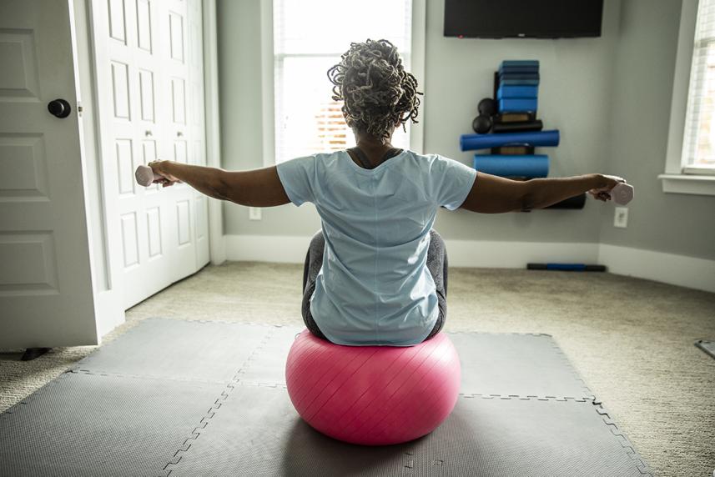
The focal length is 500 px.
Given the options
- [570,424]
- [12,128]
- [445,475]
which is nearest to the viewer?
[445,475]

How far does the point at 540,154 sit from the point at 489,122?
0.42 meters

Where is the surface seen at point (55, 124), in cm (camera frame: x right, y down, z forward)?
(-117, -44, 196)

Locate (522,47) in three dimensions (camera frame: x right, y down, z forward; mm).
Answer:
(1166, -1352, 3561)

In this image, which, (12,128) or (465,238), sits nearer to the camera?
(12,128)

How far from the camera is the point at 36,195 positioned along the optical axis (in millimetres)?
2000

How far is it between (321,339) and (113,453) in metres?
0.66

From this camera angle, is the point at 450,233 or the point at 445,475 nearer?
the point at 445,475

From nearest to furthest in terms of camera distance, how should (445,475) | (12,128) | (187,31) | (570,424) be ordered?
(445,475) → (570,424) → (12,128) → (187,31)

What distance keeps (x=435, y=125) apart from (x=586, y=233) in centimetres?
138

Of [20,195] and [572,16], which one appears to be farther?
[572,16]

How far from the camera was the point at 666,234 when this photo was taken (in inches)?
132

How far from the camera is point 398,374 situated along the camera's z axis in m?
1.38

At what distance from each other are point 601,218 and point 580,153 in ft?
1.65

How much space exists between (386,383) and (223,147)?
2908 mm

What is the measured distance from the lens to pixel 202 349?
2178 millimetres

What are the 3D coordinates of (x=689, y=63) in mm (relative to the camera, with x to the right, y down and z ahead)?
(2055, -1082, 3121)

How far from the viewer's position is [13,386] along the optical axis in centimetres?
181

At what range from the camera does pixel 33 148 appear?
6.47 feet

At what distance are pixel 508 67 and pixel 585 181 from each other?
230cm

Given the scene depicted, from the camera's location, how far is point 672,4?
3.20 metres

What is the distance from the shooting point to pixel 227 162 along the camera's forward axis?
3848 millimetres

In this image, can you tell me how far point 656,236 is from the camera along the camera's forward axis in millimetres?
3412
